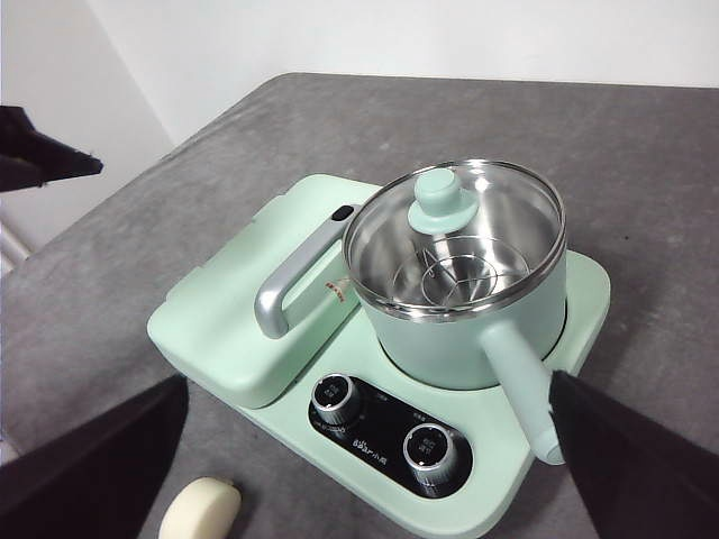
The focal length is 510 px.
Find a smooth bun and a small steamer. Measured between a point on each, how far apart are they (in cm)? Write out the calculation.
Smooth bun: pixel (203, 511), depth ≈ 37.6 cm
Small steamer: pixel (455, 271), depth ≈ 38.3 cm
Difference across the image ≈ 25.8 cm
Depth difference = 38.3 − 37.6 = 0.7 cm
Distance = √(difference across the image² + depth difference²) = √(25.8² + 0.7²) = 25.8 cm
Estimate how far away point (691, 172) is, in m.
0.529
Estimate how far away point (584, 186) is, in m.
0.561
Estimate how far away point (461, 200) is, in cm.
34.1
